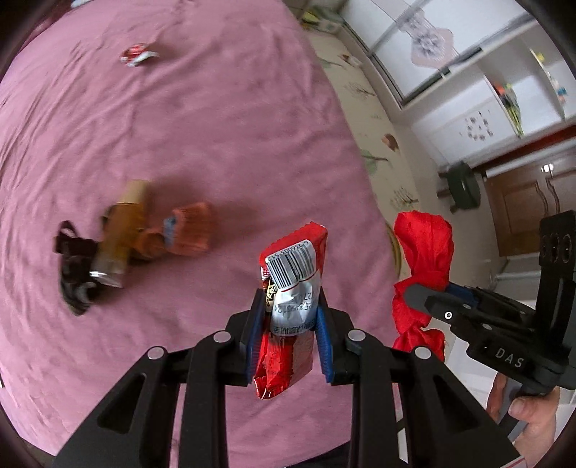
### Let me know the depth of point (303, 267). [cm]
roughly 9.2 cm

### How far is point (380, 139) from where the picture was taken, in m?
roughly 1.115 m

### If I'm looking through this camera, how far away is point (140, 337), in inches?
roughly 7.9 in

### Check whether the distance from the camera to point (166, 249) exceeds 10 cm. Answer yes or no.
yes

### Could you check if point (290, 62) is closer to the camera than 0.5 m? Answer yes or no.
yes

